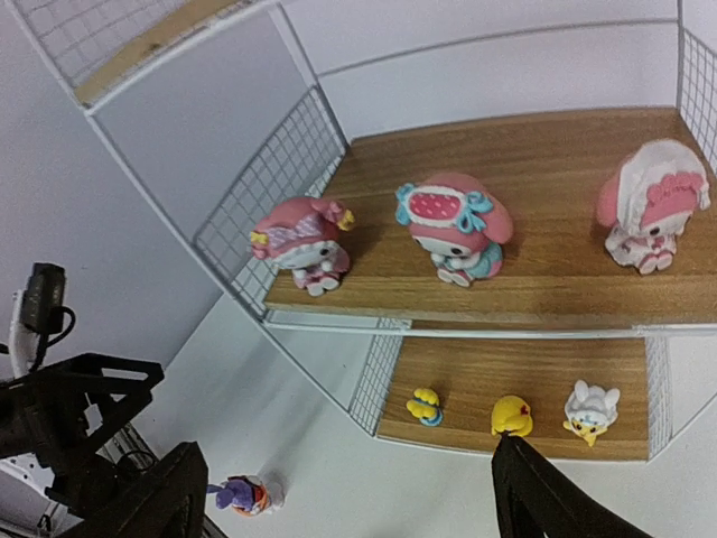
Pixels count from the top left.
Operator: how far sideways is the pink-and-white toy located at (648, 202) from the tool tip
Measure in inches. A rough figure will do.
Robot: 5 in right, more or less.
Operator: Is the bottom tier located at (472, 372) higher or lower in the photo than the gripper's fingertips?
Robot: The bottom tier located at (472, 372) is higher in the photo.
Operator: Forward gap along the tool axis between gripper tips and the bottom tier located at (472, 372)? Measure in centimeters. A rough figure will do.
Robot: About 25 cm, forward only.
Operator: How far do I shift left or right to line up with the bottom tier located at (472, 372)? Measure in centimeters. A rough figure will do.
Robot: That's 14 cm right.
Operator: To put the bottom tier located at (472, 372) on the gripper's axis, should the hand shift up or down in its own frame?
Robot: Move down.
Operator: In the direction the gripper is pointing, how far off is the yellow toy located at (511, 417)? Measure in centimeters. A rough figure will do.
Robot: About 15 cm, forward only.
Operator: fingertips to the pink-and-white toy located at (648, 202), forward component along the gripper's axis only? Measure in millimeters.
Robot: That'd be 54 mm.
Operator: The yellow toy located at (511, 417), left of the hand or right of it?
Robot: Right.
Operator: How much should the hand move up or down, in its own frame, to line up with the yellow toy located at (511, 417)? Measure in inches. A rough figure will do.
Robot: You'd move 6 in down.
